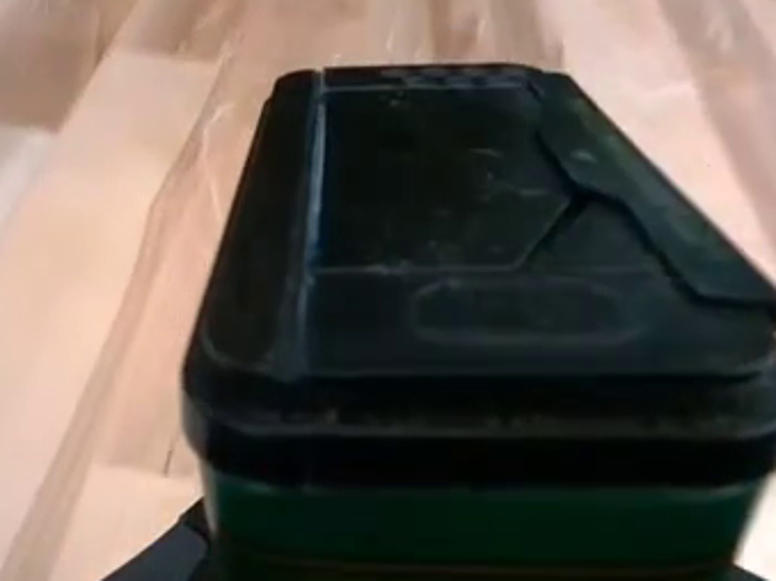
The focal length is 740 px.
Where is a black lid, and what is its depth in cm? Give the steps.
Pixel: (491, 321)
Endpoints: (214, 274), (758, 274)
Span in the image = 758 - 214 = 544 px
Physical span ≈ 4.0 cm
Distance = focal length * physical span / span in the image = 740 * 4.0 / 544 = 5.4 cm
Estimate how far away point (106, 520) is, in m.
0.148
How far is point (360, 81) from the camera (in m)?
0.084
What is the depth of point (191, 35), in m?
0.273
